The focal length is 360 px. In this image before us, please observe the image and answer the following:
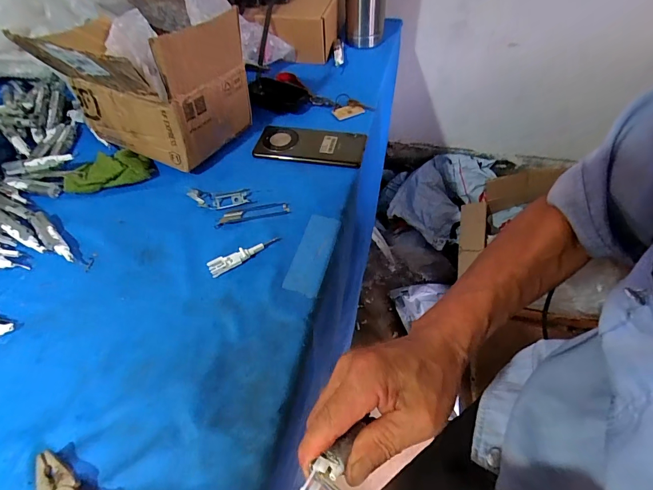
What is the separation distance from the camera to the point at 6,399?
0.339 metres

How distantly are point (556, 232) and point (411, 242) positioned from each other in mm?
717

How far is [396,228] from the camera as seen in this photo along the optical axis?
1.060m

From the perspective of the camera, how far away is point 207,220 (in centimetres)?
46.3

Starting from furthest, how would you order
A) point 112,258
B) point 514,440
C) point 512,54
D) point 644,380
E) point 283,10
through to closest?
point 512,54 > point 283,10 > point 112,258 > point 514,440 > point 644,380

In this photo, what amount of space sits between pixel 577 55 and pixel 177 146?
857mm

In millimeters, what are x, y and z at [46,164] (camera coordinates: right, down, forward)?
(-400, -115, 511)

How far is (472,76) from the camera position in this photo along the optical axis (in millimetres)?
853

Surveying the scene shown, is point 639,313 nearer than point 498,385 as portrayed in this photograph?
Yes

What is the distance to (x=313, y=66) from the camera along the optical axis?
68.1cm

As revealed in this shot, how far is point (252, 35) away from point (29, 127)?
40.2cm

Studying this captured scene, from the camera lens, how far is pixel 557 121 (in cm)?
90.2

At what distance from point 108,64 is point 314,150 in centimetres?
26.4

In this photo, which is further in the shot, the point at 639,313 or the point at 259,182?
the point at 259,182

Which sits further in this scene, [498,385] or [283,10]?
[283,10]

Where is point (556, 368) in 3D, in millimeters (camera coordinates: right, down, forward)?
(220, 119, 343)

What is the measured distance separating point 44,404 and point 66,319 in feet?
0.299

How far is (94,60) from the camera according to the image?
392 millimetres

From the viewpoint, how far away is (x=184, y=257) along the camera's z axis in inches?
16.89

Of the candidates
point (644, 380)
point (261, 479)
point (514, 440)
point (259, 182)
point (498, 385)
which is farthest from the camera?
point (259, 182)

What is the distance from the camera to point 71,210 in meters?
0.487

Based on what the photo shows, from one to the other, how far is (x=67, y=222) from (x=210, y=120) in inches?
9.11

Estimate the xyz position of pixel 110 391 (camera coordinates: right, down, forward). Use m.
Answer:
(-0.202, 0.137, 0.336)
